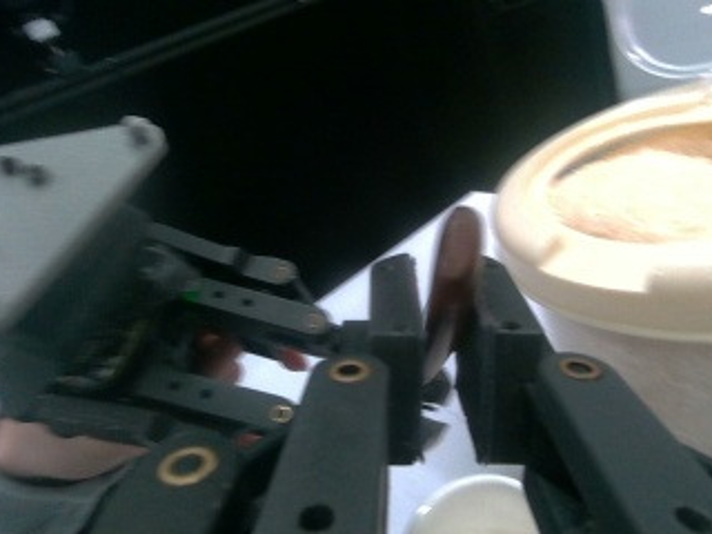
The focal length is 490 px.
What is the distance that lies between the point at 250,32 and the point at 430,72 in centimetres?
53.2

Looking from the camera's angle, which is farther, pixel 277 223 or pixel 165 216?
pixel 277 223

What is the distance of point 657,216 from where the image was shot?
0.201 metres

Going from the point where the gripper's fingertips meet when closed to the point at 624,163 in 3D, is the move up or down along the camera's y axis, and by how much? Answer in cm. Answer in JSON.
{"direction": "up", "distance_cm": 6.1}

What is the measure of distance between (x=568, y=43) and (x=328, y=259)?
2.836ft

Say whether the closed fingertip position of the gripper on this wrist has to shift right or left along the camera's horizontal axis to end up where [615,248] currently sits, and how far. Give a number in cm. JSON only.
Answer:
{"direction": "right", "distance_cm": 7.4}

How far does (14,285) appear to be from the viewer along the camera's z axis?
11.9cm

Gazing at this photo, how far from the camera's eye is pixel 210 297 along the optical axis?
0.163 metres

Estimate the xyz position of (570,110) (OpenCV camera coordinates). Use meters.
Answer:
(0.602, -0.440, 1.311)

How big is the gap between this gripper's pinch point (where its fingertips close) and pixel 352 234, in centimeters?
122.8

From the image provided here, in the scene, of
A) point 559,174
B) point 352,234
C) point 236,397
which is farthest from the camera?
point 352,234

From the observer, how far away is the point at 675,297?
0.137 metres

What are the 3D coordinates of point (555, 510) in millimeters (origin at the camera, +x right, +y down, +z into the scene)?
(27, 33, 63)

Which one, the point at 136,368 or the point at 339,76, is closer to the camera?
the point at 136,368

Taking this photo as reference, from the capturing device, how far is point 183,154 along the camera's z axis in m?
1.080

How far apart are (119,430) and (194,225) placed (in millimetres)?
1031

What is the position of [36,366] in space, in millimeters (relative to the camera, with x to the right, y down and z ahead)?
(-92, 29, 146)

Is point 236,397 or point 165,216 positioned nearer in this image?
point 236,397

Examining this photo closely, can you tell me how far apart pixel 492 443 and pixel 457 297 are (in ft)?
0.084

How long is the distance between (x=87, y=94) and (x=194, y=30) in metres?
0.258

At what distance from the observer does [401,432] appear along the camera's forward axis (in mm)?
79

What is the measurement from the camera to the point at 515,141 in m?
1.502

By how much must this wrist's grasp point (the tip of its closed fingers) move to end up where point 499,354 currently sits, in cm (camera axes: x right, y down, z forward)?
(0.5, 0.7, -3.7)

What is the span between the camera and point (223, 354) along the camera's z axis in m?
0.182

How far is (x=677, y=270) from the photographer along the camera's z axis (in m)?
0.137

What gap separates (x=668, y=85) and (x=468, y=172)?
49.93 inches

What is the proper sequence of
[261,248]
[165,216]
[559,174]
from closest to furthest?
[559,174]
[165,216]
[261,248]
